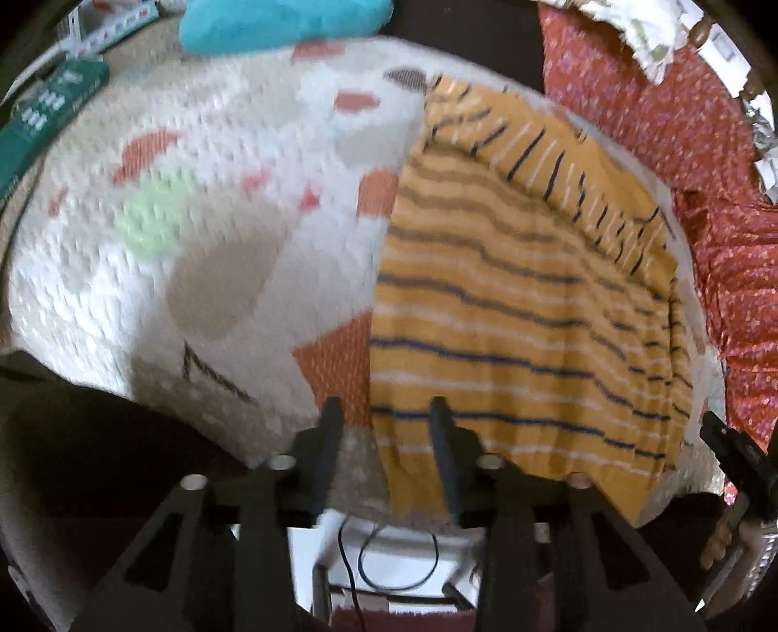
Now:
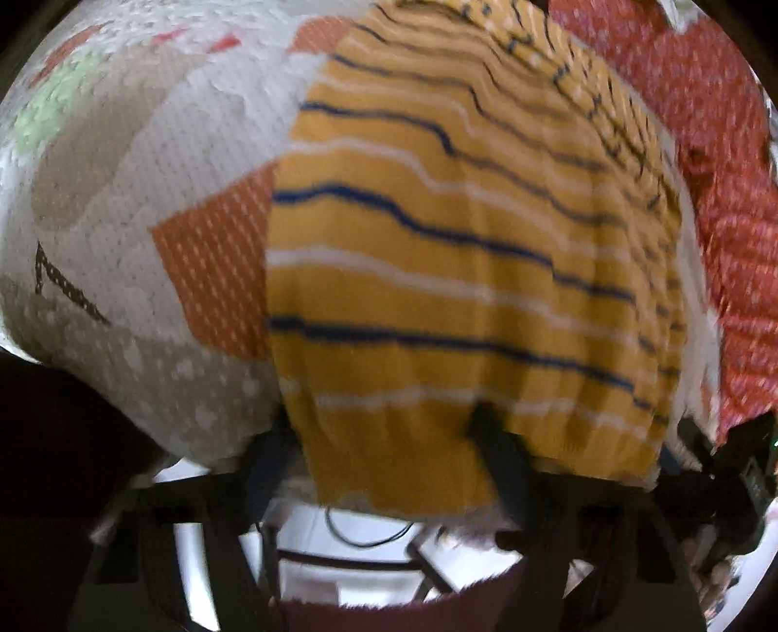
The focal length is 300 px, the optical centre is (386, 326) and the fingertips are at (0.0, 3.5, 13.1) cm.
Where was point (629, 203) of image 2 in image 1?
[605, 289]
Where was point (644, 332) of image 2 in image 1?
[616, 391]
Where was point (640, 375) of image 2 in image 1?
[616, 422]
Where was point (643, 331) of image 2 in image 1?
[615, 390]
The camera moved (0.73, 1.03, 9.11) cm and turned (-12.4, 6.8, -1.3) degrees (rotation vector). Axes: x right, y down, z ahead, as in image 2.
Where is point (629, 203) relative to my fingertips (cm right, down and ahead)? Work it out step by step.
Same point in image 1: (605, 289)
Lens distortion: too large to triangulate
Depth by eye ~ 15.2 cm
Right of the camera ~ 18.0 cm
Down from the camera ~ -9.1 cm
From the fingertips = (right, down, depth) - fingertips = (18.0, -9.1, 15.2) - (0.0, 3.5, 13.1) = (18.0, -12.6, 2.1) cm
Between the fingers? no
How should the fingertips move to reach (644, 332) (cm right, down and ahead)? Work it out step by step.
Same point in image 1: (616, 391)
Lens distortion: too large to triangulate
Depth by eye ~ 13.8 cm
Right of the camera ~ 16.4 cm
Down from the camera ~ 0.4 cm
From the fingertips = (right, down, depth) - fingertips = (16.4, 0.4, 13.8) - (0.0, 3.5, 13.1) = (16.4, -3.1, 0.7) cm
Between the fingers? no
